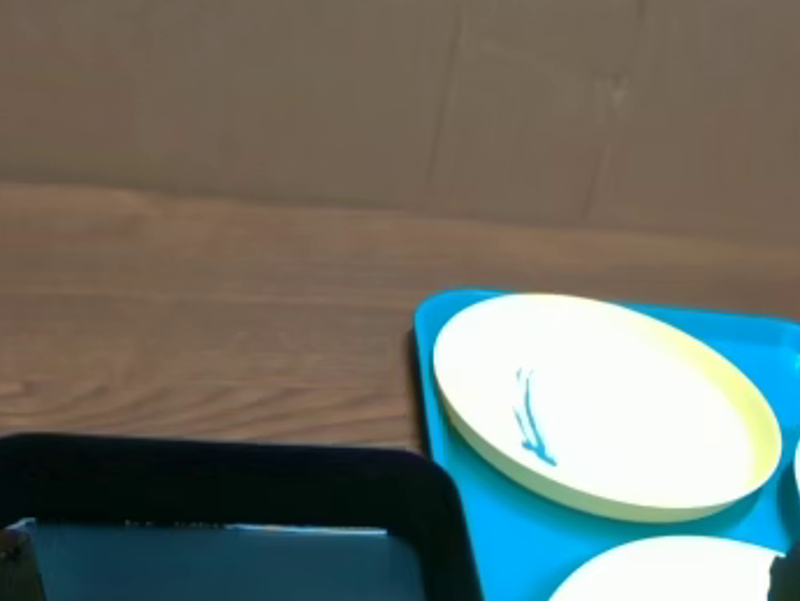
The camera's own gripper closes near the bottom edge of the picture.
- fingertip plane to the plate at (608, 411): 11.0 inches.
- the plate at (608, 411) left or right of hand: Right.
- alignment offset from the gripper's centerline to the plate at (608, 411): Right by 4.4 inches and down by 6.5 inches.
